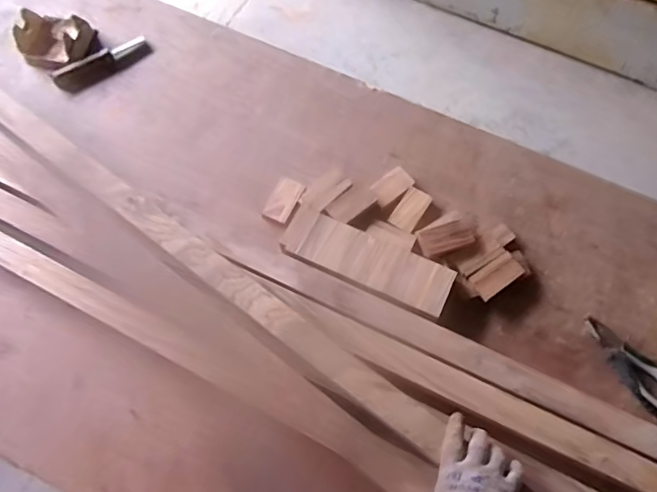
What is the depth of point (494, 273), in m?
0.801
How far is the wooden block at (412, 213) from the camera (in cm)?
86.7
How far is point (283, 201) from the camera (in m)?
0.859
